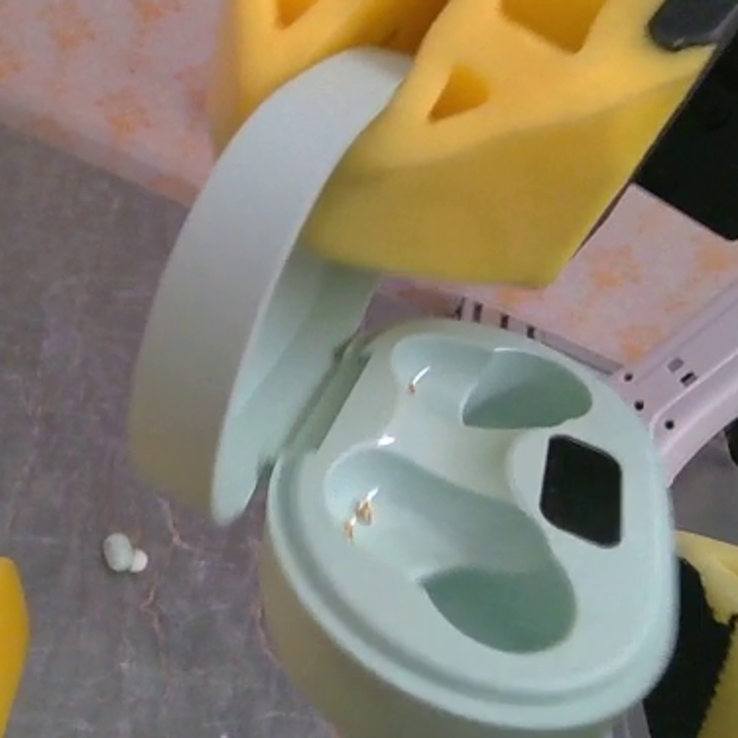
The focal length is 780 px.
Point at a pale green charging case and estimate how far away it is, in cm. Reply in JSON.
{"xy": [467, 569], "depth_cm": 7.4}
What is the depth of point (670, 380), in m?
0.417
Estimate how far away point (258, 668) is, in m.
0.436
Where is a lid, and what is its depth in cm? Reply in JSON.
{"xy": [252, 317], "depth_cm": 5.4}
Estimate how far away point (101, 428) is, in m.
0.520
